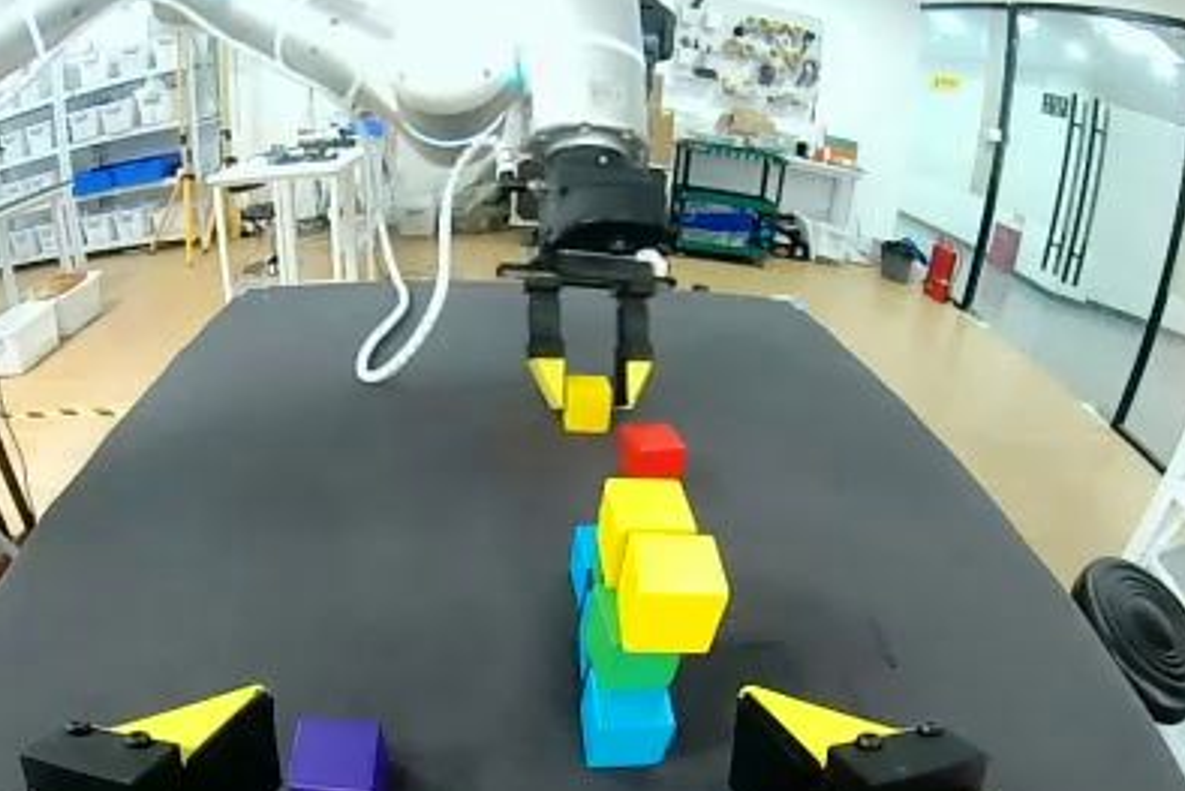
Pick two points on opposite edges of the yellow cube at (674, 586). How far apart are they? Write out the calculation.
Actual size ≈ 3.8 cm
Edge pixels: (671, 650), (678, 536)
Size in pixels = √((678 − 671)² + (650 − 536)²) = 114 px
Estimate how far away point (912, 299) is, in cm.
358.1
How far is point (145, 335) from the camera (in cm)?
249.7
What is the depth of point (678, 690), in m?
0.265
